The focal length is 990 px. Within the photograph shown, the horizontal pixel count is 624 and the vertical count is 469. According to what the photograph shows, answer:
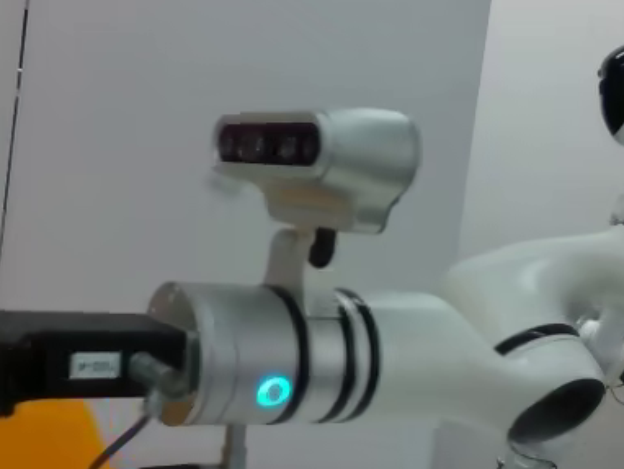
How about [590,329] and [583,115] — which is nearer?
[590,329]

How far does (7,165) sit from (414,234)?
363 millimetres

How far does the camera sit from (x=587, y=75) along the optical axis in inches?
95.48

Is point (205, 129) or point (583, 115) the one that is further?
point (583, 115)

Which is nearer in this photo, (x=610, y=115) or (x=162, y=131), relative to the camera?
(x=162, y=131)

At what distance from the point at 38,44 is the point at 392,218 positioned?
346mm

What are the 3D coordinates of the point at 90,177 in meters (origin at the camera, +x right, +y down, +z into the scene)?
(-0.195, -0.051, 0.868)

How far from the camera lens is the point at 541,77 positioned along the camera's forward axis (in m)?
2.428

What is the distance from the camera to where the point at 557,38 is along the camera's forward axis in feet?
8.001

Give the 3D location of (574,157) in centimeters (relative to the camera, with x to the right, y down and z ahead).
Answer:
(61.1, -18.0, 241.1)

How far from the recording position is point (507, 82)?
2.433m

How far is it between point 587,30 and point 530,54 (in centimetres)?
14.3

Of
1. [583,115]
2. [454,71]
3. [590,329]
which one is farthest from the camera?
[583,115]

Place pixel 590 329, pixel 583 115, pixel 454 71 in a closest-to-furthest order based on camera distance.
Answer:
pixel 454 71 → pixel 590 329 → pixel 583 115

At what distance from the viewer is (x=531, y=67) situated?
2.433m

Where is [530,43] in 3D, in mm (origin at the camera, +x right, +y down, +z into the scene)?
(515, -455, 2441)

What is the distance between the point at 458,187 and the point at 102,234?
309 millimetres

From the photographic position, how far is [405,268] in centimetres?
84.4

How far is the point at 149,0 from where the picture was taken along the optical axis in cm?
86.1

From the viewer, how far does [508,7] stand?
8.056 ft

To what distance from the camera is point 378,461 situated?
844mm

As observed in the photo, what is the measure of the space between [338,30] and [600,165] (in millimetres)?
1690

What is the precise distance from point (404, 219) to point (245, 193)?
0.137 meters
